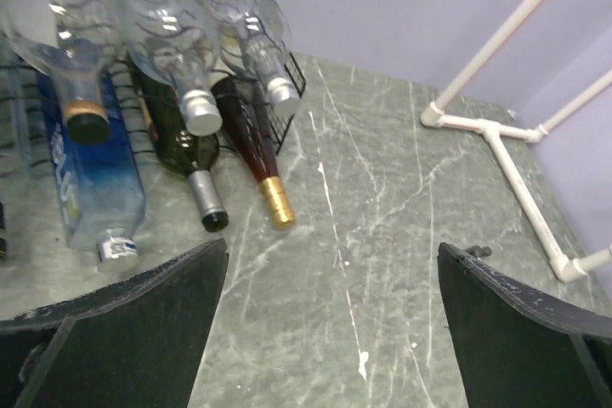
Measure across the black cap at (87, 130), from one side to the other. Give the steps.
Real size ≈ 2.6 cm
Edge pixels: (87, 113), (87, 144)
Size in pixels = 144 - 113 = 31 px
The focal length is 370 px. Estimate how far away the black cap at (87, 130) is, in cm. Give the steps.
Depth = focal length · real size / size in pixels = 370 · 2.6 / 31 = 31.0 cm
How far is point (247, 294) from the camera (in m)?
0.437
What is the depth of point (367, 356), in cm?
46.0
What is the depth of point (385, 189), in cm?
63.1
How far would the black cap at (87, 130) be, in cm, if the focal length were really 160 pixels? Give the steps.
Depth = focal length · real size / size in pixels = 160 · 2.6 / 31 = 13.4 cm
